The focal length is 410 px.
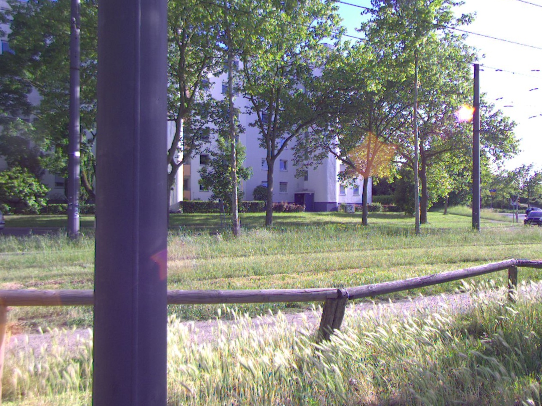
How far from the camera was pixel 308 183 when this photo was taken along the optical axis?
53.2 meters

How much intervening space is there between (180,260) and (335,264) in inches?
138

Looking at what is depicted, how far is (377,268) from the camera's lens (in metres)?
8.41

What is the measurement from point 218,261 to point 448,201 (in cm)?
6456

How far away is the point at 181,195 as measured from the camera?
4464 centimetres

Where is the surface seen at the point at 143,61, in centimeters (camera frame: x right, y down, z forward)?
(-57, -61, 189)

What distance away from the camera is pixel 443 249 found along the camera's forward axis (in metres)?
11.0

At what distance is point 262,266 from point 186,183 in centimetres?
4002

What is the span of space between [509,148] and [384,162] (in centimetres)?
1313

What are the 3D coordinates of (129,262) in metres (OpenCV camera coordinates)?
(-3.11, 1.27, 9.35)

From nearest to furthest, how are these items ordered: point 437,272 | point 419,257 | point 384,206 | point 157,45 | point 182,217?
point 157,45, point 437,272, point 419,257, point 182,217, point 384,206

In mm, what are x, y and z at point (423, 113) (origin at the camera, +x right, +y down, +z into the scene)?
(14104, -7896, 37254)

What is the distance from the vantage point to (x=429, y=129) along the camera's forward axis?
1263 inches

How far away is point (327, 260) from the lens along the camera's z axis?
9.35 meters

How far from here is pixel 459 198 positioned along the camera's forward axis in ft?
217

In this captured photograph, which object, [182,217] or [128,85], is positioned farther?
[182,217]

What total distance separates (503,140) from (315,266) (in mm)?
27574

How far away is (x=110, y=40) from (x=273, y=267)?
6906mm

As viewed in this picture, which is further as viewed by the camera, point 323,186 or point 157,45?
point 323,186

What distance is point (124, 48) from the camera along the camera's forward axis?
1.84 m

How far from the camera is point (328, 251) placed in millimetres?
10508

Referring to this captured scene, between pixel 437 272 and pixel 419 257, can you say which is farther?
pixel 419 257

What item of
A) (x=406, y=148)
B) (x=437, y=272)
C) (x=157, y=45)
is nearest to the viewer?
(x=157, y=45)
